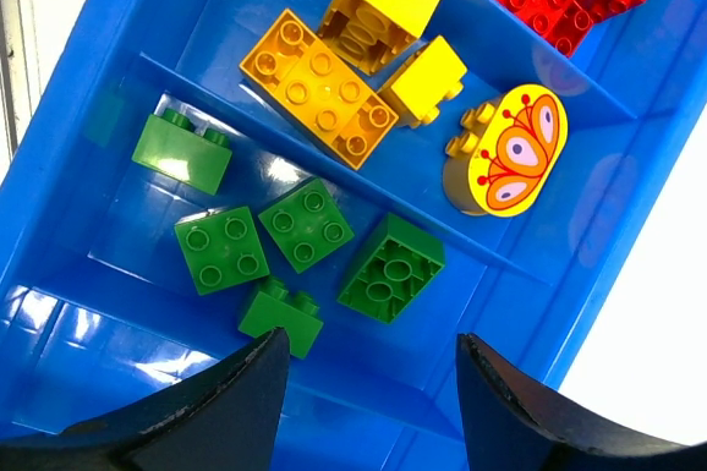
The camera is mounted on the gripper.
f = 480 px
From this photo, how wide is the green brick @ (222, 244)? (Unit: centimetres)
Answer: 3.1
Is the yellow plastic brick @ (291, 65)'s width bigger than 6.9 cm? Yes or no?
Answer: no
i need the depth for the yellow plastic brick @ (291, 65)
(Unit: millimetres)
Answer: 199
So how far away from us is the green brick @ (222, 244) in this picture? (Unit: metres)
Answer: 0.202
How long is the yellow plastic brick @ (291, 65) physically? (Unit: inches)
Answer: 2.5
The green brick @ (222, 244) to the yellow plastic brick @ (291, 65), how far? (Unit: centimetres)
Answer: 8.0
